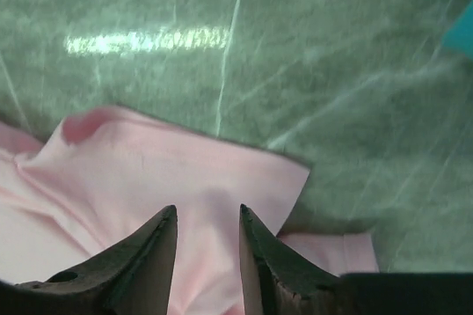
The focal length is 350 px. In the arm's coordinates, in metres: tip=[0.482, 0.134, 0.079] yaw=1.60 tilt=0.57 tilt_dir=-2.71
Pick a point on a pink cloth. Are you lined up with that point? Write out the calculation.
Pink cloth: at (10, 191)
Going straight down, the gripper lands at: (236, 169)
Offset right in the picture ≈ -0.137 m
Offset up in the picture ≈ -0.015 m
Picture right, in the arm's axes = (cos(yaw), sin(yaw)) = (cos(1.60), sin(1.60)) = (-0.029, 1.000)
Picture up, in the arm's axes = (-sin(yaw), cos(yaw)) = (-1.000, -0.029)
Move = offset right × picture right + offset up × picture up = -0.137 × (-0.029, 1.000) + (-0.015) × (-1.000, -0.029) = (0.019, -0.137) m
New position = tip + move = (0.482, 0.134) + (0.019, -0.137) = (0.501, -0.003) m
Distance to move = √(0.019² + (-0.137)²) = 0.138 m
Lined up (within 0.02 m)? 0.138 ≥ 0.02, so no
